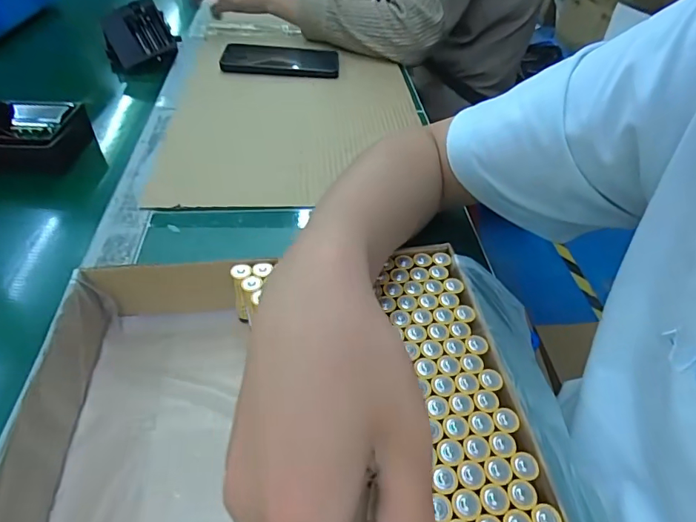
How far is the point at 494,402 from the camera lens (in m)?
0.245

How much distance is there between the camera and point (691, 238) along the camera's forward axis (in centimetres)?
21.9

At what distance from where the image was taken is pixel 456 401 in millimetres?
246

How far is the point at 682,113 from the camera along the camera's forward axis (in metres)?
0.214

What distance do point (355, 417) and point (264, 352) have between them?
1.79 inches

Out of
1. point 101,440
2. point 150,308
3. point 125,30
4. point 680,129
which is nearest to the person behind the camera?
point 680,129

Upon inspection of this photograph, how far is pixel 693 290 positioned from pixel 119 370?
0.339 m

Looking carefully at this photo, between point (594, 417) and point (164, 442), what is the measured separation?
272 millimetres

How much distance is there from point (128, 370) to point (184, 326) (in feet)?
0.151

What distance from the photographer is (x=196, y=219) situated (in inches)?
16.68

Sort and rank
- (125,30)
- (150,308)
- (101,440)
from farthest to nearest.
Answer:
(125,30)
(150,308)
(101,440)

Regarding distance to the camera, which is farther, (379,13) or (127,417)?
(379,13)

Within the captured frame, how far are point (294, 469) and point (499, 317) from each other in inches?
8.20

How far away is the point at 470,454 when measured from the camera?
22.5cm

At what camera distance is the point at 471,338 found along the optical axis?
276 millimetres

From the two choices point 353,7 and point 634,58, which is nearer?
point 634,58

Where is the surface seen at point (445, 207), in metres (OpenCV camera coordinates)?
(0.089, -0.048, 0.405)

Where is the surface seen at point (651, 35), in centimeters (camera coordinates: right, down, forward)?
(16.2, -12.0, 23.2)

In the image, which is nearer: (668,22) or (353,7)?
(668,22)

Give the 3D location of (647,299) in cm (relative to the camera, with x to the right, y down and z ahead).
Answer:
(17.0, 2.2, 24.7)

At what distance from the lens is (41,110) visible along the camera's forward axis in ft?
1.681

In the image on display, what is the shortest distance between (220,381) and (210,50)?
1.976 ft

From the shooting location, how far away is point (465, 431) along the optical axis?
0.234 m
